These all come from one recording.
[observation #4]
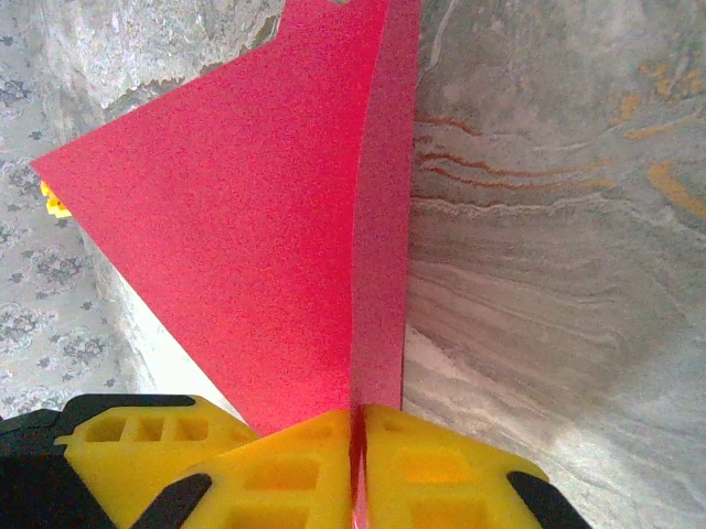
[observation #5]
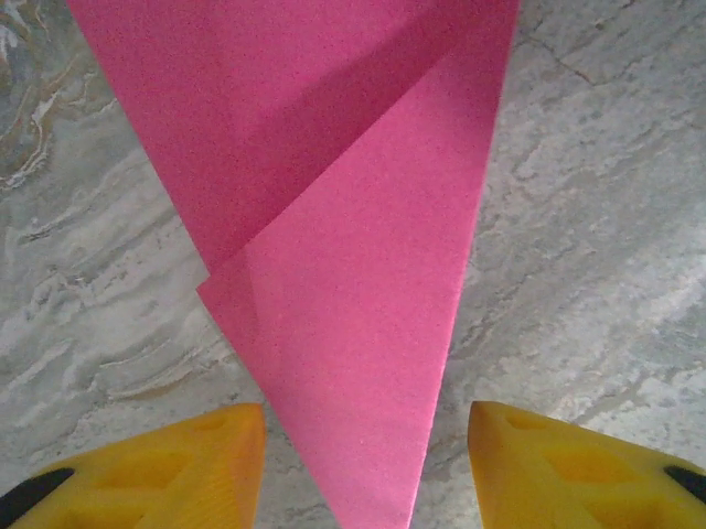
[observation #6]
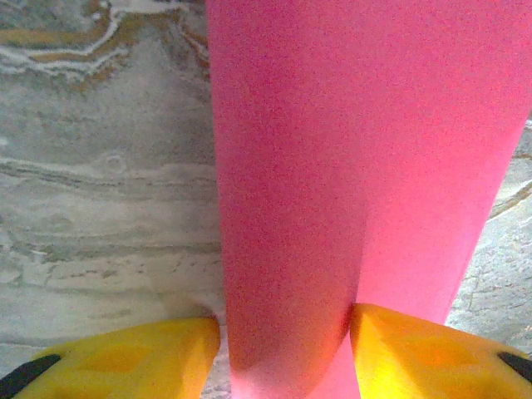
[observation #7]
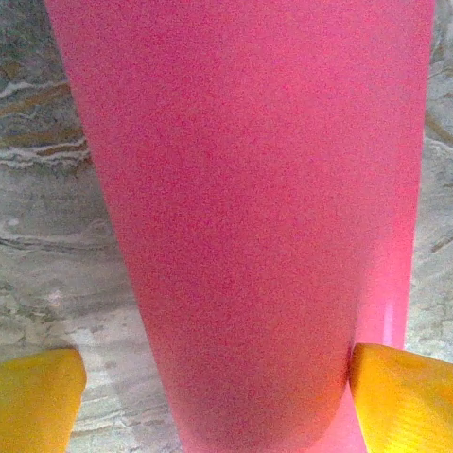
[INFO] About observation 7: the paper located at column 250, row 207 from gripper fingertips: 43mm
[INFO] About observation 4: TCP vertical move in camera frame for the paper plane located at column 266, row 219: up
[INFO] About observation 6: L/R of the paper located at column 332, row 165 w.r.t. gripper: right
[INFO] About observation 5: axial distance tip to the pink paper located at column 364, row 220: 35mm
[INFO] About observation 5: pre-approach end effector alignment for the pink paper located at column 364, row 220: left by 0mm; up by 35mm
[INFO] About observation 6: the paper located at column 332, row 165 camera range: 70mm
